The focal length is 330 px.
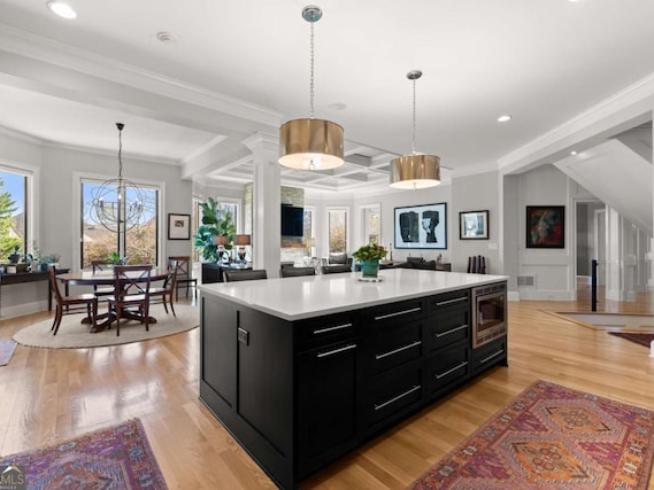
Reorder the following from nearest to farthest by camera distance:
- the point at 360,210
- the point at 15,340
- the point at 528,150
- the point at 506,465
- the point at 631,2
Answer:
the point at 506,465 < the point at 631,2 < the point at 15,340 < the point at 528,150 < the point at 360,210

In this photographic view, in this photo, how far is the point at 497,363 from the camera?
10.7 feet

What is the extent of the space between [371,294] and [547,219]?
656 centimetres

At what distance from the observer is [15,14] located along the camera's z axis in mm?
2441

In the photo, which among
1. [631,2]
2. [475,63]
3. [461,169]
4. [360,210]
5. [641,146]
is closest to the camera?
[631,2]

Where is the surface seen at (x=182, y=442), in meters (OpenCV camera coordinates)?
(-0.89, 1.22, 2.01)

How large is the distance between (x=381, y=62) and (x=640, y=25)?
6.80 ft

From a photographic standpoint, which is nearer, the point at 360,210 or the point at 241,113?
the point at 241,113

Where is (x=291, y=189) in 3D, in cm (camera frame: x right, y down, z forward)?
(-99, -153, 910)

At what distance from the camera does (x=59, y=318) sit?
13.6ft

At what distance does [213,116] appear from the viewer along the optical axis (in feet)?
12.8

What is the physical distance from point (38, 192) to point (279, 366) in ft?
21.1

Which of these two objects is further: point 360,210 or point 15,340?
point 360,210

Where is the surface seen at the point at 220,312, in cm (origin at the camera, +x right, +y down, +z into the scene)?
(-74, 47, 225)

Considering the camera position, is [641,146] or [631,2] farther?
[641,146]

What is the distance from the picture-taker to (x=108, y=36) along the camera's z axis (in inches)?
107

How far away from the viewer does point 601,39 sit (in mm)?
2903

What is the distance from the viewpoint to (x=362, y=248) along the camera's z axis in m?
3.08

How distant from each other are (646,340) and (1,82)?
766 centimetres

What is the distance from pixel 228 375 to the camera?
7.05ft

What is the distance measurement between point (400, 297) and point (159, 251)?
6360 millimetres

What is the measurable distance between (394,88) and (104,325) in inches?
189

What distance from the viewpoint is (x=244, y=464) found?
1835 millimetres
